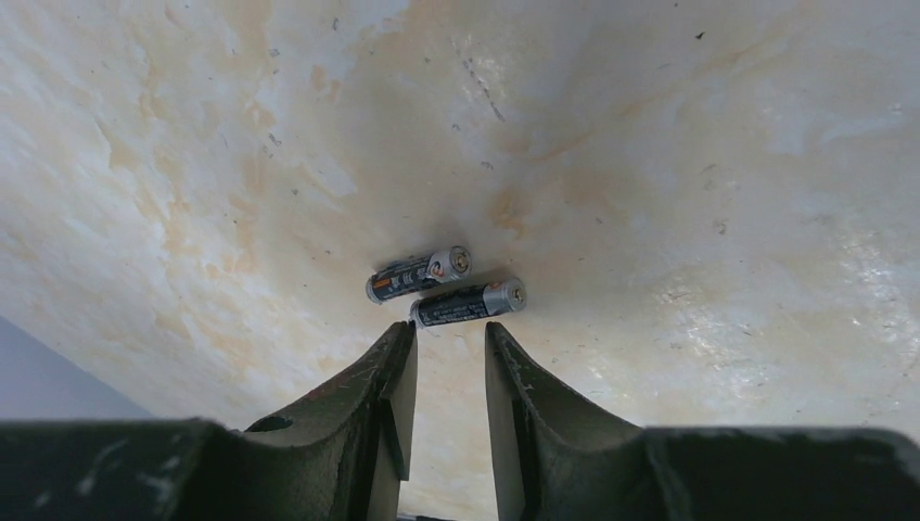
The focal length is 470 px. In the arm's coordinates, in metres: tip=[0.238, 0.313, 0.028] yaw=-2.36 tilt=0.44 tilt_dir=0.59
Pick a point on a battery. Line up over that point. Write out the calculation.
Battery: pixel (413, 276)
Going straight down, the gripper lands at: (455, 314)
Error right in the image ≈ -0.013 m
Error up in the image ≈ 0.016 m
Image right, in the arm's axes = (cos(yaw), sin(yaw)) = (cos(-2.36), sin(-2.36)) = (-0.710, -0.704)
Image up, in the arm's axes = (-sin(yaw), cos(yaw)) = (0.704, -0.710)
Move = error right × image right + error up × image up = -0.013 × (-0.710, -0.704) + 0.016 × (0.704, -0.710) = (0.020, -0.002) m
Target = tip + move = (0.238, 0.313) + (0.020, -0.002) = (0.258, 0.311) m
Length of the move = √(0.020² + (-0.002)²) = 0.02010 m
Lined up to begin with (within 0.02 m)? 0.02010 ≥ 0.02, so no
